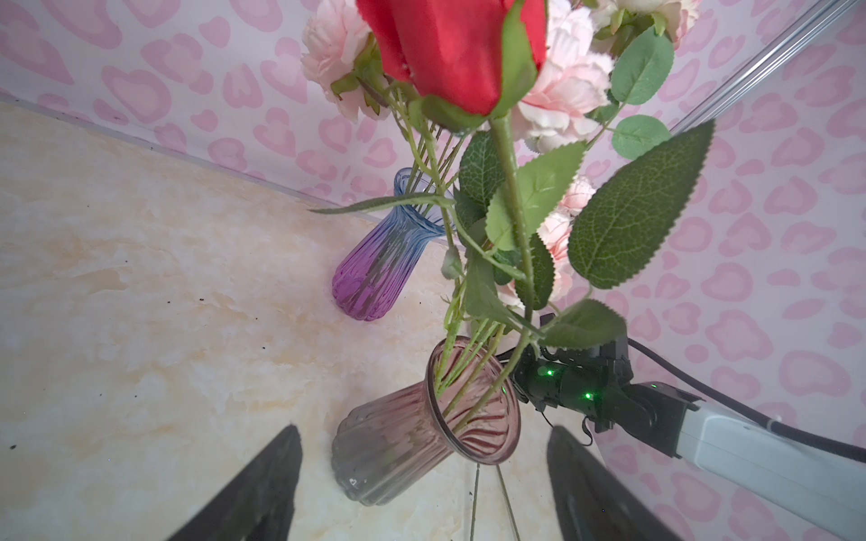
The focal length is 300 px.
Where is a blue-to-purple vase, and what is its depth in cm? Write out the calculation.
Pixel: (370, 272)
Opposite edges: (363, 239), (410, 273)
Apparent span = sqrt((410 - 363)^2 + (273 - 239)^2) = 58 px
Actual span: about 8.1 cm
Depth = focal length * actual span / apparent span = 300 * 8.1 / 58 = 41.9 cm
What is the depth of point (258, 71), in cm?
43.9
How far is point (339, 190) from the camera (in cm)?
61.7
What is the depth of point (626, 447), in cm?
66.5
